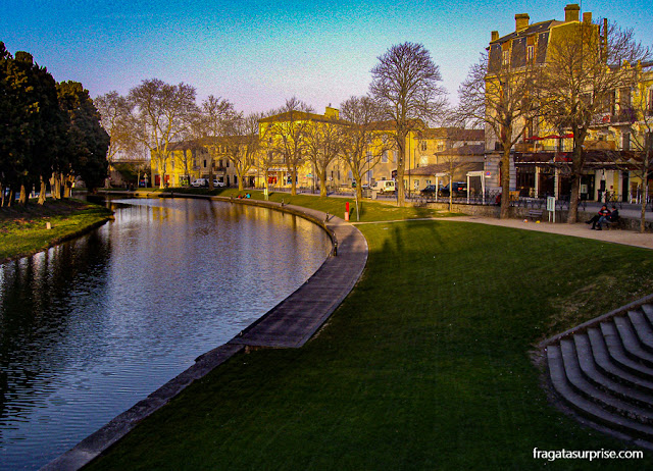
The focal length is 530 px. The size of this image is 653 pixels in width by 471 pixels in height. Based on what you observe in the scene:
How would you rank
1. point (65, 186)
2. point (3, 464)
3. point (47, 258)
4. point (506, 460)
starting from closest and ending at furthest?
1. point (506, 460)
2. point (3, 464)
3. point (47, 258)
4. point (65, 186)

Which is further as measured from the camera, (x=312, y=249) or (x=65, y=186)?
(x=65, y=186)

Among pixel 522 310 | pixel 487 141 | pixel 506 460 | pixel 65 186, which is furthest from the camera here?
pixel 65 186

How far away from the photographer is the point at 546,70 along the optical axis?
32469 millimetres

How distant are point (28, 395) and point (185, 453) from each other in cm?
620

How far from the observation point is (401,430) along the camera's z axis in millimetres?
8977

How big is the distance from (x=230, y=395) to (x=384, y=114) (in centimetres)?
4250

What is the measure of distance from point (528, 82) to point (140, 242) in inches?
1089

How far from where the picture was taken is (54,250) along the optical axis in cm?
3403

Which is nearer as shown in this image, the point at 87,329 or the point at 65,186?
the point at 87,329

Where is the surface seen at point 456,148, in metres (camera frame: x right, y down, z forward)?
(18.27, -12.25, 74.38)

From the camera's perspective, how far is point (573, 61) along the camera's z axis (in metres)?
30.1

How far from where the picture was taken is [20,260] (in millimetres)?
29969

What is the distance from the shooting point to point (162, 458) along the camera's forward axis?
28.1 feet

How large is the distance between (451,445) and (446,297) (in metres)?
10.2

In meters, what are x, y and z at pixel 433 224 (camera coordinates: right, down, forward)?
(7.05, -0.71, 35.03)

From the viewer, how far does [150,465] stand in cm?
838

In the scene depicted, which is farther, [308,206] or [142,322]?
[308,206]

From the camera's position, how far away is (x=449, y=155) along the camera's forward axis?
227 feet

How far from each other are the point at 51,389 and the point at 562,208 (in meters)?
33.8

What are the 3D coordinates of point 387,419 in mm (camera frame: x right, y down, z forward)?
(1083, 3285, 9445)

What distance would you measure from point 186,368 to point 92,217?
42.4 metres

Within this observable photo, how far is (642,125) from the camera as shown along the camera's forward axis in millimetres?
37406
